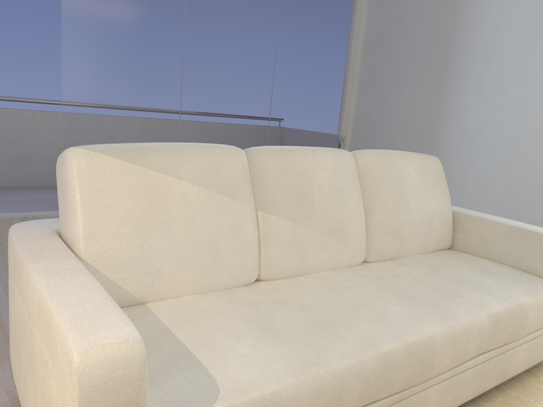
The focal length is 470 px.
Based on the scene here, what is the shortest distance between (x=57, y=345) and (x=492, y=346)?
4.84 feet

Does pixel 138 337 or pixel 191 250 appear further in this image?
pixel 191 250

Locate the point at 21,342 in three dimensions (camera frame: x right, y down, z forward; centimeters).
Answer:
(-65, 36, 123)

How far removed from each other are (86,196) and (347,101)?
14.3ft

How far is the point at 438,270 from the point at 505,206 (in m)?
2.43

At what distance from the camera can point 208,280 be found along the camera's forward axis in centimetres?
156

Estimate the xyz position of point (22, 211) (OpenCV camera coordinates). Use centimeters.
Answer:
(-195, 6, 367)

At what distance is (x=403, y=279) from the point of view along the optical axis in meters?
1.88

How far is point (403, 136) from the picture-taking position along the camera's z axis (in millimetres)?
4868

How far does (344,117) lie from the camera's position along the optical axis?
5360 mm

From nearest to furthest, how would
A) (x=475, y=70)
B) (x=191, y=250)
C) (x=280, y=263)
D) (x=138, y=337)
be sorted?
(x=138, y=337) < (x=191, y=250) < (x=280, y=263) < (x=475, y=70)

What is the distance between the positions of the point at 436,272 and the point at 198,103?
2922mm

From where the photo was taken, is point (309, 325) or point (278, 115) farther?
point (278, 115)

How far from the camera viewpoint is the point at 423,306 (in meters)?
1.62

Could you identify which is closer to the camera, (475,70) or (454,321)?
(454,321)

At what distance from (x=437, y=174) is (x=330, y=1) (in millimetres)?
3213

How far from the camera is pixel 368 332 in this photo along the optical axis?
140cm

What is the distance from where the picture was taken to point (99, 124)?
380cm

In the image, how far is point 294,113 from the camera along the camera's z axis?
195 inches

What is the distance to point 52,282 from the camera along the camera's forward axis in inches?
41.6

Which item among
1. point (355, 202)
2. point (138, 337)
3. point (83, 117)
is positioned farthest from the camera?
point (83, 117)

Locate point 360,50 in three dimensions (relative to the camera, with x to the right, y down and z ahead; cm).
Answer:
(100, -172, 528)

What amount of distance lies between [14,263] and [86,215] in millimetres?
224
